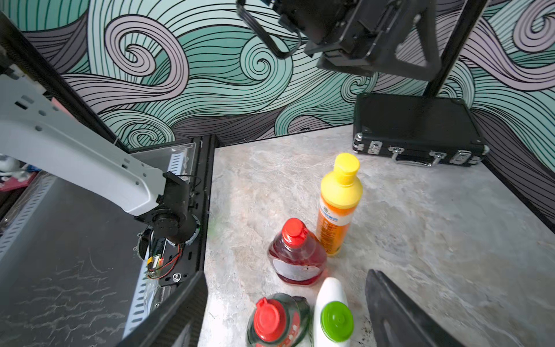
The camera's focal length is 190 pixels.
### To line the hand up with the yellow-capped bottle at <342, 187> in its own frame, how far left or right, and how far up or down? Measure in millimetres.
right: 70 and down: 33

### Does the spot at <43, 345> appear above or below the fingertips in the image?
below

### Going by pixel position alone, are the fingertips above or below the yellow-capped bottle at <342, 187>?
below

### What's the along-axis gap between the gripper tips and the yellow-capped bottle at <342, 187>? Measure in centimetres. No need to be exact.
14

